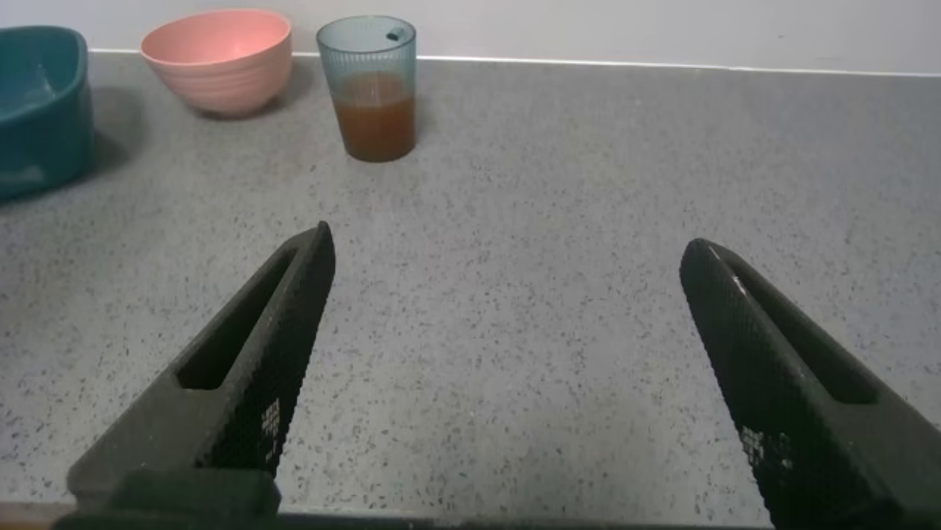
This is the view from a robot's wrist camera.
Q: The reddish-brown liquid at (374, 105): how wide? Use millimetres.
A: 68 mm.
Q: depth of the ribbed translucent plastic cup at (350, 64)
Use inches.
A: 15.3 in.
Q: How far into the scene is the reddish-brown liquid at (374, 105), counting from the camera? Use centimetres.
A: 41.4 cm.
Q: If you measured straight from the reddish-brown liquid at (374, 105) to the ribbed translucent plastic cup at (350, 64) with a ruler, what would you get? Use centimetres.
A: 3.9 cm.
